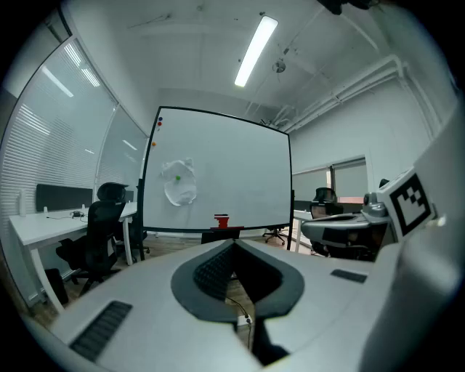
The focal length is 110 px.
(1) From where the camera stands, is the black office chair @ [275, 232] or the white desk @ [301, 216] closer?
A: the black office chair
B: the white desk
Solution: B
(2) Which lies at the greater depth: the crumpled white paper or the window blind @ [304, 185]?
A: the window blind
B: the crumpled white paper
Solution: A
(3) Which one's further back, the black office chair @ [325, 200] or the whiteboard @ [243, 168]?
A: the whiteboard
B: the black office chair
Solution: B
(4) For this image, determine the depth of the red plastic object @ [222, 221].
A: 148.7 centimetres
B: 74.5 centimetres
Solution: B
